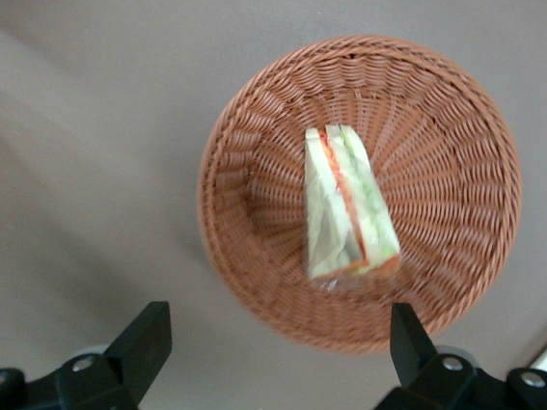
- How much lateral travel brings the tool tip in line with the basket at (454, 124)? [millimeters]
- It's 149 millimeters to the right.
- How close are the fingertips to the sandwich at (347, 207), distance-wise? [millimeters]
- The sandwich at (347, 207) is 138 millimeters away.
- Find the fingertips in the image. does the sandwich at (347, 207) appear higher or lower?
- In the image, the sandwich at (347, 207) appears higher than the fingertips.
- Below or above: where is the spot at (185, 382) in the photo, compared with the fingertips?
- The spot at (185, 382) appears below the fingertips in the photo.
